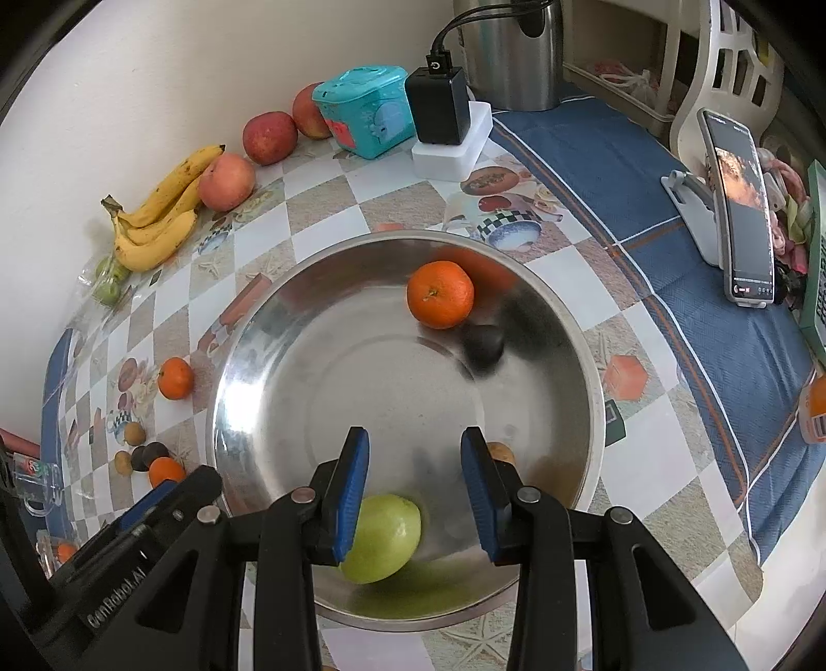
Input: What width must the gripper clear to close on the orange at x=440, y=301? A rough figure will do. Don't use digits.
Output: Thirty-nine millimetres.
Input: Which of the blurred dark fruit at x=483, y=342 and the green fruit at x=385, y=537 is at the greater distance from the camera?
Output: The blurred dark fruit.
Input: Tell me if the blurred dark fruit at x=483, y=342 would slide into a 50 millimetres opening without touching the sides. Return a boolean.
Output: True
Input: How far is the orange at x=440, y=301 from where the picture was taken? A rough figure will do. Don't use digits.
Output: One hundred seventy-two millimetres.
